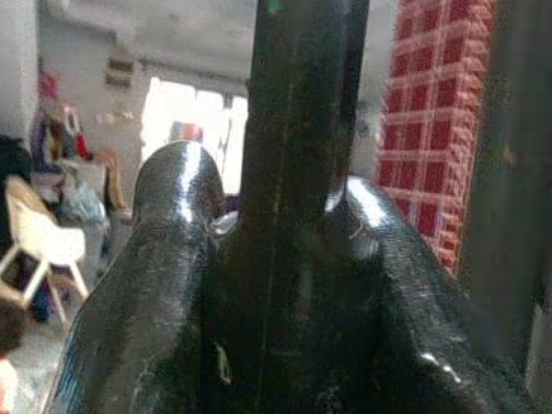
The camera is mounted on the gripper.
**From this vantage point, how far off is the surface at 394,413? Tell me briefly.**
Roughly 5.9 centimetres from the viewpoint.

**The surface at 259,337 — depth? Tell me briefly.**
Somewhere near 6.3 centimetres.

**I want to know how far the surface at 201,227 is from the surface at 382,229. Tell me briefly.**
My estimate is 2.4 centimetres.

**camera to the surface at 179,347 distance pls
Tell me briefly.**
That's 5.6 centimetres.

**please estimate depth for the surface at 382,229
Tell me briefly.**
About 6.7 centimetres.

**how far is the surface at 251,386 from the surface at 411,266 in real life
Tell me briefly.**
Approximately 2.4 centimetres.

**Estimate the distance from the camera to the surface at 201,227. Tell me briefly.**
I'd estimate 7.0 centimetres.

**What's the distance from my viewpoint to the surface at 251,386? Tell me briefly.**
Estimated at 6.4 centimetres.

